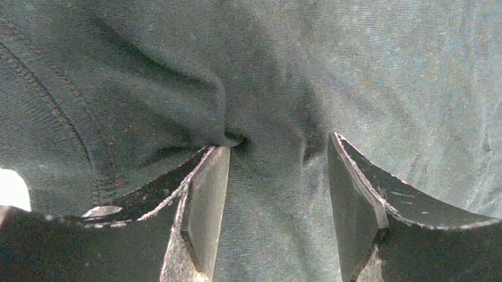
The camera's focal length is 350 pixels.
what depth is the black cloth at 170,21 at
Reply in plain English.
Estimated at 13.0cm.
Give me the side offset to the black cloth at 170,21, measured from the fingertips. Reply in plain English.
Should be 3.9cm to the left.
